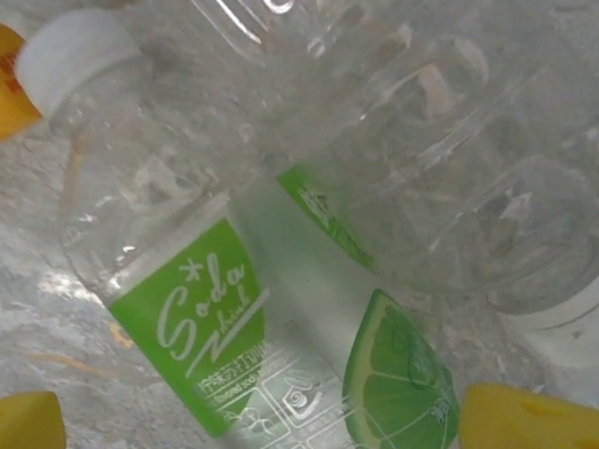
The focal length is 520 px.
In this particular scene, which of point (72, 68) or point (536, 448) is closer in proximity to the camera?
point (536, 448)

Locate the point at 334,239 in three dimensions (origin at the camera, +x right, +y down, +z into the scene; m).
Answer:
(0.008, 0.004, 0.127)

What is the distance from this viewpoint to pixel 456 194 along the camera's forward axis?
16.1 centimetres

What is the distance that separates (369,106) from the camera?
15.9 centimetres

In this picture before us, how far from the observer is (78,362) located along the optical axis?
0.622 ft

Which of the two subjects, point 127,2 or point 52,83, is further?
point 127,2

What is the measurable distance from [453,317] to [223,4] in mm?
121

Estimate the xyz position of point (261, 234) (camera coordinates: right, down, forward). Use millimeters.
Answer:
(-9, 2, 115)

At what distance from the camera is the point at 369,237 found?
166 mm

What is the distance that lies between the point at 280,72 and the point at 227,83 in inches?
0.67

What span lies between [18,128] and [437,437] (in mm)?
134

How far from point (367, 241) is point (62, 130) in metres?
0.095

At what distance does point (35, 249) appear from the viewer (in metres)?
0.183

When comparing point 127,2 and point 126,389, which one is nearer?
point 127,2

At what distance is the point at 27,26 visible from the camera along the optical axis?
0.167 meters

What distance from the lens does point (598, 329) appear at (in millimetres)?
126

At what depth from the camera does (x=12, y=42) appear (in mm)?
138

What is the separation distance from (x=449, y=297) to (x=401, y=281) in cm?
1.5

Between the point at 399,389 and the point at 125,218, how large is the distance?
0.073 meters

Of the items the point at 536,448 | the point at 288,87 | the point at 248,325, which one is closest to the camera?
the point at 536,448

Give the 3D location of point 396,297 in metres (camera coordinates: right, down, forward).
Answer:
(0.030, 0.023, 0.169)

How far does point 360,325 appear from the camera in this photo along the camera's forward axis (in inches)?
4.68

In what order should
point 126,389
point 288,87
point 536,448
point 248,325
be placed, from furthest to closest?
point 126,389, point 288,87, point 248,325, point 536,448
